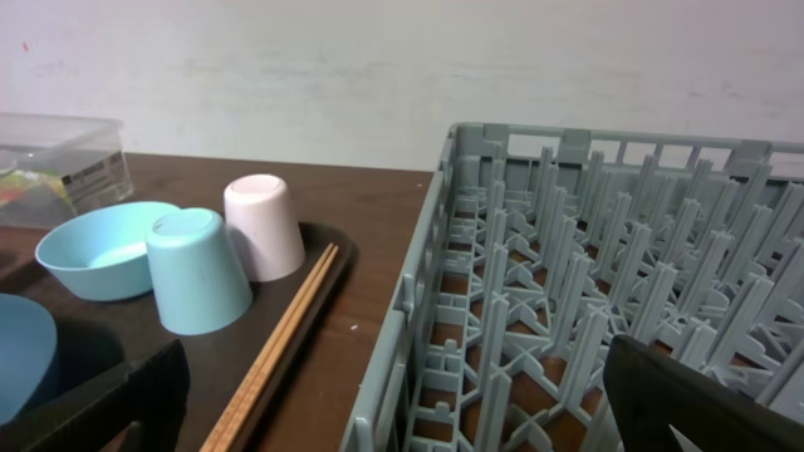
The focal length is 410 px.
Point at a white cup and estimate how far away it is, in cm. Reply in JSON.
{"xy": [260, 214], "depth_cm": 35.7}
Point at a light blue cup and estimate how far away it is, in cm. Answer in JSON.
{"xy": [202, 290], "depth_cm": 31.2}
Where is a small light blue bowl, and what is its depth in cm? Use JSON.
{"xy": [91, 251], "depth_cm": 40.4}
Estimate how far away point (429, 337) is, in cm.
30.1
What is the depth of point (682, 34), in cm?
47.9
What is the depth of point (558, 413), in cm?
25.3
